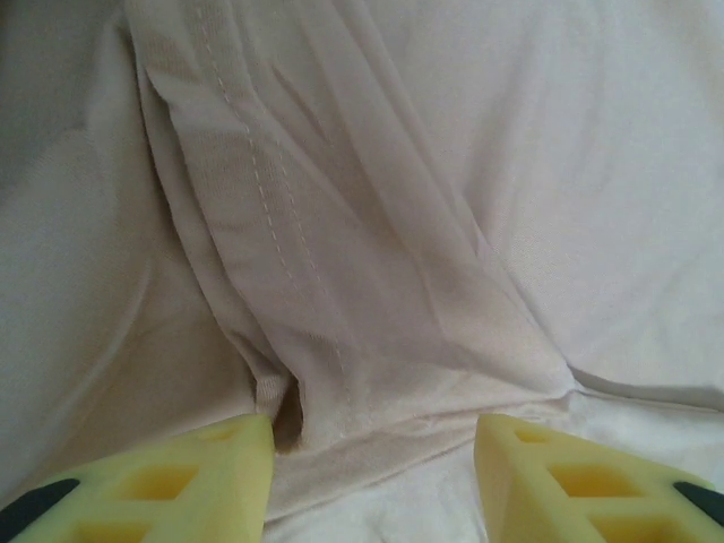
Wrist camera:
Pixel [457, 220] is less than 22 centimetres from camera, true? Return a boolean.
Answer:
True
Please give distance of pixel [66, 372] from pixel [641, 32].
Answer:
18.9 centimetres.
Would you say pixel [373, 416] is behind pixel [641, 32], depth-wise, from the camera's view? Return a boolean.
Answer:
False
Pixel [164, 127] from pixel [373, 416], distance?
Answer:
8.8 centimetres.
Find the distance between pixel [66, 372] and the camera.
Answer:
9.1 centimetres.
